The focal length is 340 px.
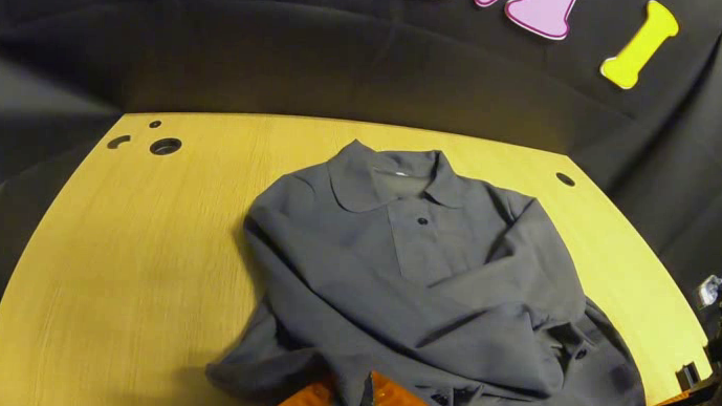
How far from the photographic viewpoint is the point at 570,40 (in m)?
0.435

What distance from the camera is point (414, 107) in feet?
1.961

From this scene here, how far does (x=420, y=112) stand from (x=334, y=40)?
23.0 centimetres

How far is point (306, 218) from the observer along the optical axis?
0.414m

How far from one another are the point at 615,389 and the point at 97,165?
2.711 ft

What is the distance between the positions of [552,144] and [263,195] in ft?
2.194

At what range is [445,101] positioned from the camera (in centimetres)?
58.3

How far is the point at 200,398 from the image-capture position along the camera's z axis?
0.711 ft

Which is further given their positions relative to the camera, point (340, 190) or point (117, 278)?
point (340, 190)

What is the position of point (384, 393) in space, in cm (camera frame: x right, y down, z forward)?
(0.9, 8.3, 11.0)

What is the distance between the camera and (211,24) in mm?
402

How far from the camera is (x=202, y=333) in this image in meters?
0.267

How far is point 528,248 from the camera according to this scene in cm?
41.6

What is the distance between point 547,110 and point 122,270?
775mm

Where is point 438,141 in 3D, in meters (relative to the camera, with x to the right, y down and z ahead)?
(0.153, -0.140, 0.641)

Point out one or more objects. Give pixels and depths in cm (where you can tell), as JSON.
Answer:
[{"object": "yellow worktop", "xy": [126, 284], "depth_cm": 28.7}, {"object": "grey garment", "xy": [419, 284]}]

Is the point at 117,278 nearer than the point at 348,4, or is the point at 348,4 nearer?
the point at 117,278

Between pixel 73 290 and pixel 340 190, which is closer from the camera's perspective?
pixel 73 290
